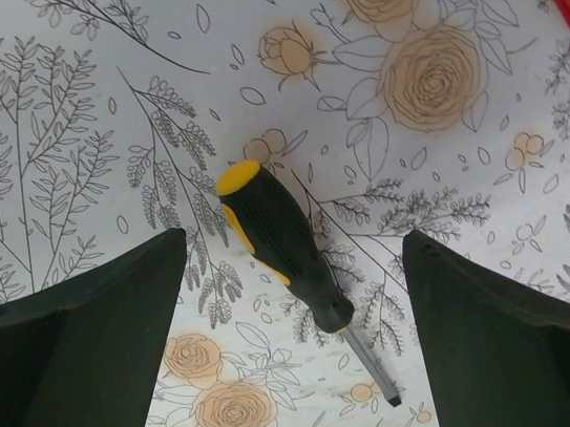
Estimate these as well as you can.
Q1. Give me the range from the camera to the thin metal shaft. Report lengths in centimetres.
A1. 20.4

Q2. What's the left-right separation from the fingertips to the screwdriver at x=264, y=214, in centimetres?
A2. left by 0.9

Q3. How far across, left or right, is the thin metal shaft from the jaws, in centimetres?
A3. right by 4.4

Q4. The screwdriver — depth, in centimetres?
A4. 13.9

